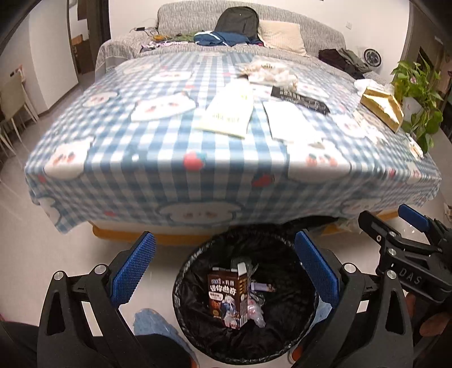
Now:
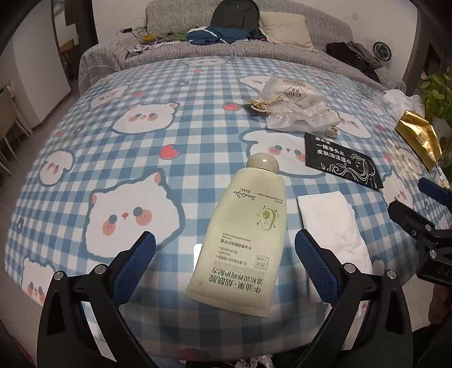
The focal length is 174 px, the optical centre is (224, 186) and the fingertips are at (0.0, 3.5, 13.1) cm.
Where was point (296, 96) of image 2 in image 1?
[268, 68]
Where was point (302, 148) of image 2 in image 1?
[269, 90]
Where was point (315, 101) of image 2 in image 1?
[282, 70]
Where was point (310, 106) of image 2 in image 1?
[279, 73]
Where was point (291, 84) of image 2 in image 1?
[266, 62]
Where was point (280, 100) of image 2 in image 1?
[258, 69]
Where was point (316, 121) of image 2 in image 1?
[281, 80]
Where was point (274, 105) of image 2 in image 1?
[254, 71]
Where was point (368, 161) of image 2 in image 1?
[320, 103]
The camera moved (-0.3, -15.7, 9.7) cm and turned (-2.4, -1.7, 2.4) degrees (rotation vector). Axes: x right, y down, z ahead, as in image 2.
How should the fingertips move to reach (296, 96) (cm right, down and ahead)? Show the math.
In image 1: (268, 68)
Lens distortion: too large to triangulate
Depth ≈ 20.7 cm
Right of the camera ≈ 10.1 cm
Down from the camera ≈ -12.5 cm
From the fingertips = (right, down, depth) - fingertips = (10.1, -12.5, 20.7) - (0.0, 3.5, 13.1) = (10.1, -16.0, 7.6) cm
Would the fingertips close on that exact spot? no
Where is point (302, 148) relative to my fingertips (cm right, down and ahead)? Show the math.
In image 1: (269, 90)
Lens distortion: too large to triangulate
Depth ≈ 19.0 cm
Right of the camera ≈ 9.3 cm
Down from the camera ≈ -4.5 cm
From the fingertips = (right, down, depth) - fingertips = (9.3, -4.5, 19.0) - (0.0, 3.5, 13.1) = (9.3, -8.0, 5.9) cm
Would the fingertips close on that exact spot? no
